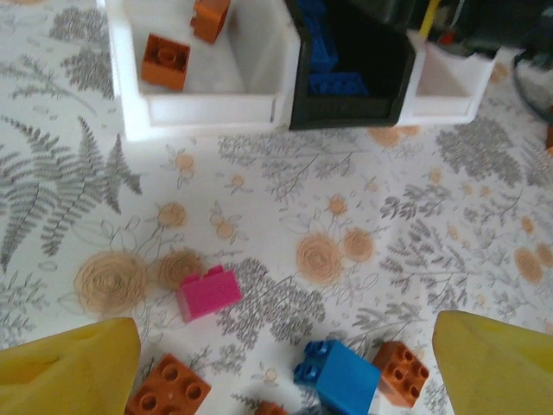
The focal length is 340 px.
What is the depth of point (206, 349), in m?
0.210
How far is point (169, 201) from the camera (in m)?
0.238
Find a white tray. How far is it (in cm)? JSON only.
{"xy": [240, 77], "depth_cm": 30.4}
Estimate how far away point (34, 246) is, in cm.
19.6
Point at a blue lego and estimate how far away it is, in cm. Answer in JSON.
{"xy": [344, 379], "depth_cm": 20.4}
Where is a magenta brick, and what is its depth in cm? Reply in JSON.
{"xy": [200, 296], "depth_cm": 19.1}
